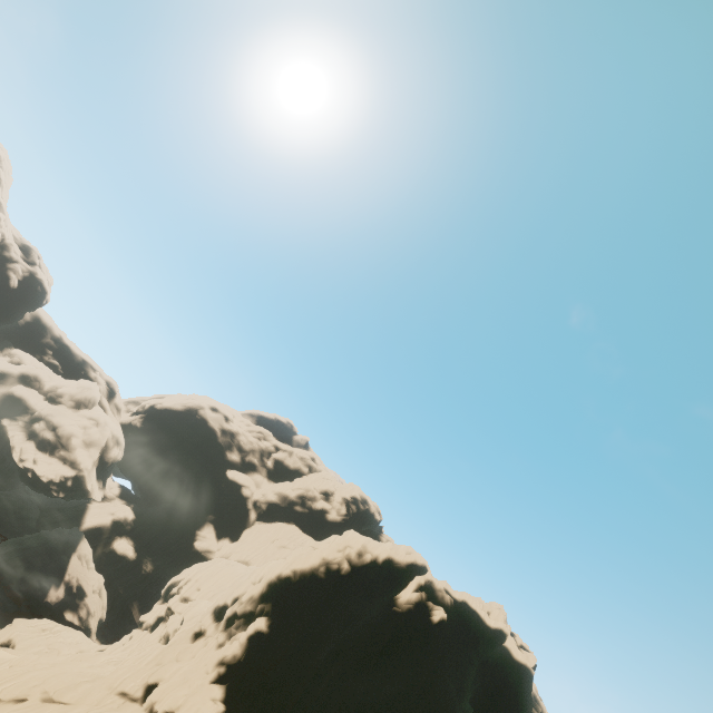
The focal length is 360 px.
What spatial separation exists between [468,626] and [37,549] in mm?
73192

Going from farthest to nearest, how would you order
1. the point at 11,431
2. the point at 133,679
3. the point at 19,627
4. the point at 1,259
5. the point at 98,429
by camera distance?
the point at 98,429, the point at 11,431, the point at 1,259, the point at 19,627, the point at 133,679

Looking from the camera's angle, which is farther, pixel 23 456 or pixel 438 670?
pixel 23 456

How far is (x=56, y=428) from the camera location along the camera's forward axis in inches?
2830

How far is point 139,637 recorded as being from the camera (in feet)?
151

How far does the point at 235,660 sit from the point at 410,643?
14512 millimetres

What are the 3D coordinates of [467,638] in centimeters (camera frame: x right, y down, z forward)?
(1050, 2676, 3378)

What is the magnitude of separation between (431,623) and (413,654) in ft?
9.17

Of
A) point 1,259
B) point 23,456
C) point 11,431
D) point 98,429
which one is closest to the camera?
point 1,259

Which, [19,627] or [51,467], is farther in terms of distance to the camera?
[51,467]

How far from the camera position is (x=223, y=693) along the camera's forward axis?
27781mm

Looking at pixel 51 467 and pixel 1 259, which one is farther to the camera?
pixel 51 467

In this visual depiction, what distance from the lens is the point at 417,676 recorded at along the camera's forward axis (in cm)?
2970

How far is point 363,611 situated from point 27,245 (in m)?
79.2

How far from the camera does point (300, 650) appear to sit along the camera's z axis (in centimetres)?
3047

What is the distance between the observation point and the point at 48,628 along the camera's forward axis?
1750 inches

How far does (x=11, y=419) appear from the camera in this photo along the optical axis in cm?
7038

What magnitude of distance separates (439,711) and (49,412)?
85.3 meters

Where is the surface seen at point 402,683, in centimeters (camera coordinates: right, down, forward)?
(384, 2719, 2964)

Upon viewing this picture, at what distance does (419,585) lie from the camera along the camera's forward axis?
33094 mm

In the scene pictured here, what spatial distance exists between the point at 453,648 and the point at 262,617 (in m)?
17.4

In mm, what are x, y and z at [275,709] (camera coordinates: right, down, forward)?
(-6563, 28652, 28969)

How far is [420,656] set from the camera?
97.9 ft
